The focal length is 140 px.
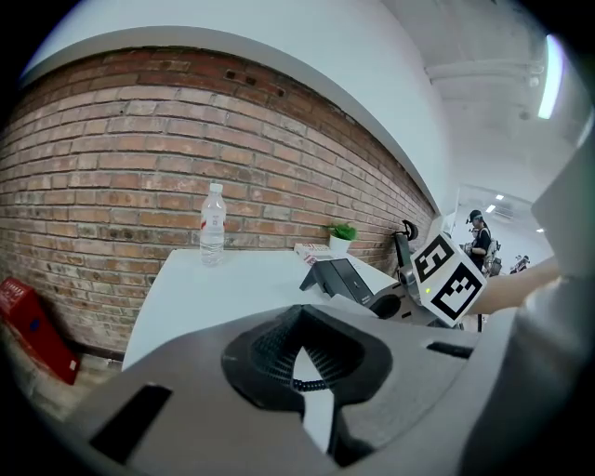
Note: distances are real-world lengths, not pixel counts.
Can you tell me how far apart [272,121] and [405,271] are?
59.0 cm

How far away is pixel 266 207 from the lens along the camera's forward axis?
1.707ft

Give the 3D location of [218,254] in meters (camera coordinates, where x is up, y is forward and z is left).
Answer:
(-0.049, 0.366, 0.228)

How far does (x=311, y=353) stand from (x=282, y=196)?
522 mm

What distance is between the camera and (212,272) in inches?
13.43

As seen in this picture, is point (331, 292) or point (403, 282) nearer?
point (403, 282)

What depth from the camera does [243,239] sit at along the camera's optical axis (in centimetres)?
51.2

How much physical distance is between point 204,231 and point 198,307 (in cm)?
18.7

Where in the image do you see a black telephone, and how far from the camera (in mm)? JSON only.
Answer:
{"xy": [338, 278], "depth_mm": 301}

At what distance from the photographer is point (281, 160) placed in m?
0.490

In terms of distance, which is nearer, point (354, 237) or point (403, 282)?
point (403, 282)

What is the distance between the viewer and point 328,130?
0.540m

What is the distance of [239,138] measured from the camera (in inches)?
15.50

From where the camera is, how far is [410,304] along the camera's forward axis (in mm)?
147

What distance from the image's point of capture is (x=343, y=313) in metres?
0.086

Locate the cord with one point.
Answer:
(310, 386)

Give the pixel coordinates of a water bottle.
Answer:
[213, 225]

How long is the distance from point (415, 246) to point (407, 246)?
967 millimetres

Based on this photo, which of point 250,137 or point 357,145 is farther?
point 357,145

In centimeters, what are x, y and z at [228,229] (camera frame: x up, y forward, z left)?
(2.8, 47.2, 25.5)
